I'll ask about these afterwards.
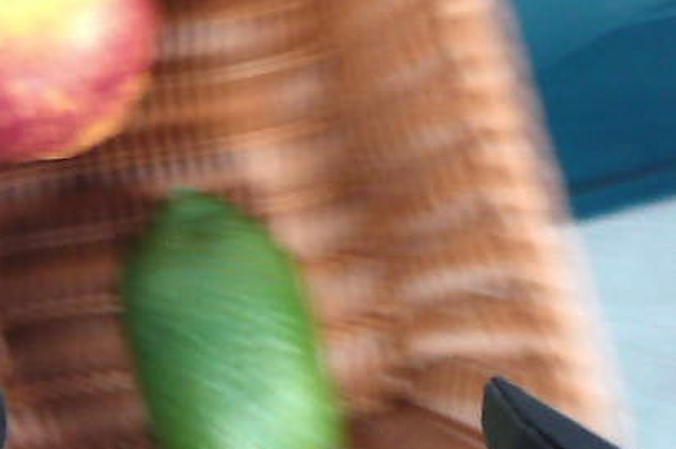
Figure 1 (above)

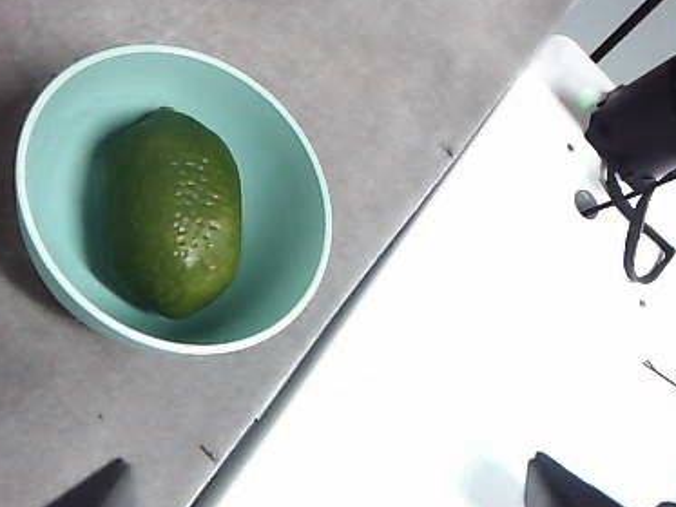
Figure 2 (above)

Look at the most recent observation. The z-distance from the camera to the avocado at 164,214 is 11.7 inches.
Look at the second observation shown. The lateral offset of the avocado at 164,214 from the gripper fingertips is 2.4 inches to the left.
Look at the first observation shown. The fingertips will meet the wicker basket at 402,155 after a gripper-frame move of 1.8 inches to the right, 0.4 inches up and 4.6 inches forward.
